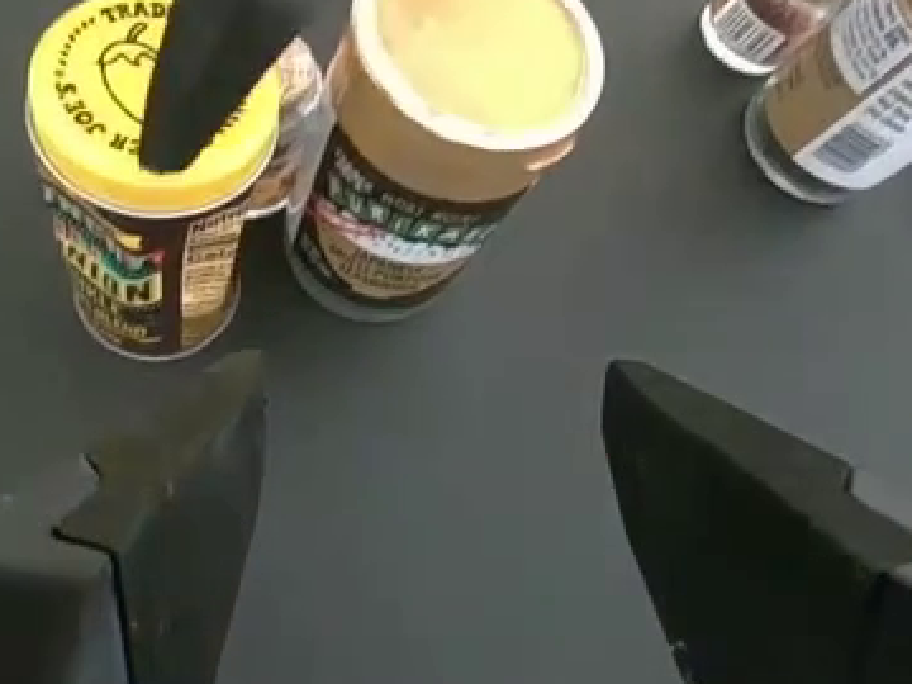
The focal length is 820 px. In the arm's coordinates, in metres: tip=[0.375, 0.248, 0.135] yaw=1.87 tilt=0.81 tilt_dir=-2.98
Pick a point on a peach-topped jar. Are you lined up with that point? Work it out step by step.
Peach-topped jar: pixel (437, 127)
Spot straight below the gripper: (327, 518)
Offset right in the image: about 0.009 m
Offset up in the image: about 0.064 m
Image right, in the arm's axes = (cos(yaw), sin(yaw)) = (cos(1.87), sin(1.87)) = (-0.295, 0.956)
Image up, in the arm's axes = (-sin(yaw), cos(yaw)) = (-0.956, -0.295)
Move = offset right * image right + offset up * image up = 0.009 * (-0.295, 0.956) + 0.064 * (-0.956, -0.295) = (-0.064, -0.010) m
Target = tip + move = (0.375, 0.248) + (-0.064, -0.010) = (0.311, 0.238) m
Length of the move = sqrt((-0.064)^2 + (-0.010)^2) = 0.065 m
Lined up (within 0.02 m)? 0.065 >= 0.02, so no
